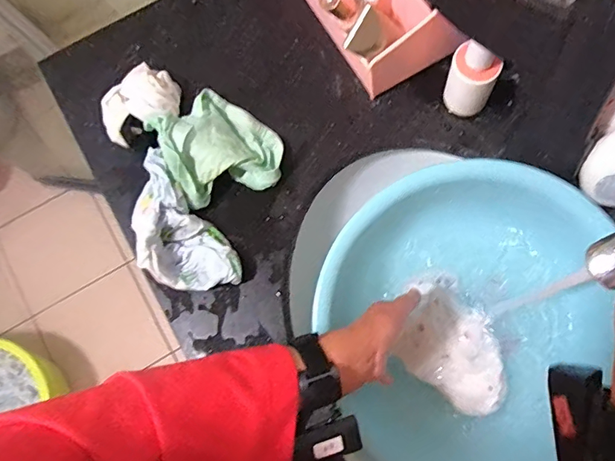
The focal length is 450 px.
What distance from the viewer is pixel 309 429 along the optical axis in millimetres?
362

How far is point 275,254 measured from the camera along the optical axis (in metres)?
0.502

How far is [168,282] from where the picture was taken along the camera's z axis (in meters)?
0.494

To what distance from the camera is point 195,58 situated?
0.592 metres

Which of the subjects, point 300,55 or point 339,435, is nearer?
point 339,435

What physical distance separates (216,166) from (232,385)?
9.85 inches

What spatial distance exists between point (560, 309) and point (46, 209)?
1.527 meters

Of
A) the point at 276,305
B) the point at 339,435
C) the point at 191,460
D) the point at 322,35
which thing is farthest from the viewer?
the point at 322,35

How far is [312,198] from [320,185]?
0.057 feet

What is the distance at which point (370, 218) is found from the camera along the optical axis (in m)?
0.482

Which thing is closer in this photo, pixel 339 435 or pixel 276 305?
pixel 339 435

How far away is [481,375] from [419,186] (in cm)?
23.9

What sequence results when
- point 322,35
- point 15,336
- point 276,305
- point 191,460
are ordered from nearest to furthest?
point 191,460, point 276,305, point 322,35, point 15,336

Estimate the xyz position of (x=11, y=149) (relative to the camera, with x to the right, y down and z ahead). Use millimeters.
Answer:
(-888, -242, 1508)

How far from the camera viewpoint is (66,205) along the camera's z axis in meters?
1.519

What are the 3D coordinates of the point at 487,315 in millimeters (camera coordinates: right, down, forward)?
(222, 105, 521)

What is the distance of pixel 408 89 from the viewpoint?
1.726ft

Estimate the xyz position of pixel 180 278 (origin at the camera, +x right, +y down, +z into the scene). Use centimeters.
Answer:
(-13.3, 5.2, 49.9)

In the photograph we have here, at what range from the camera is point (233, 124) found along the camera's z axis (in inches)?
21.43

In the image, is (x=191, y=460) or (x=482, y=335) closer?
(x=191, y=460)

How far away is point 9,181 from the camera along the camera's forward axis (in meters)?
1.517

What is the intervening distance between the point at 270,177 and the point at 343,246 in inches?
4.45

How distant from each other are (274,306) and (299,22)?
1.143 ft
